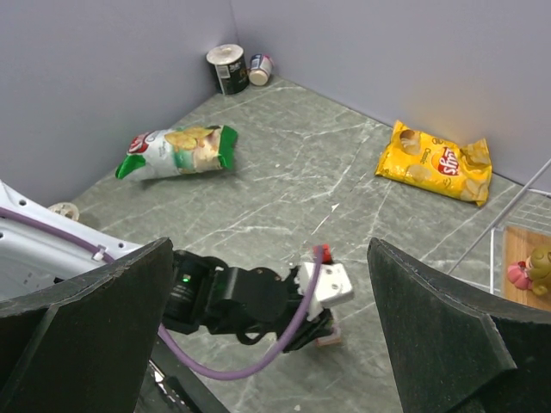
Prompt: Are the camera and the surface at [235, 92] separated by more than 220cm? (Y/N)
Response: N.

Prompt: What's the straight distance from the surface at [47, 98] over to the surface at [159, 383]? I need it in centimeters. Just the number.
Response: 59.6

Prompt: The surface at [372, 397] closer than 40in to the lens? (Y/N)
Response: Y.

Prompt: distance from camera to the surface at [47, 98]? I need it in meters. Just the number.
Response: 0.683

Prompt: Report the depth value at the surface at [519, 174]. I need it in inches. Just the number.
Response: 28.7

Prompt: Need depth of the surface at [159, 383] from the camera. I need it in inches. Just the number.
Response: 21.9

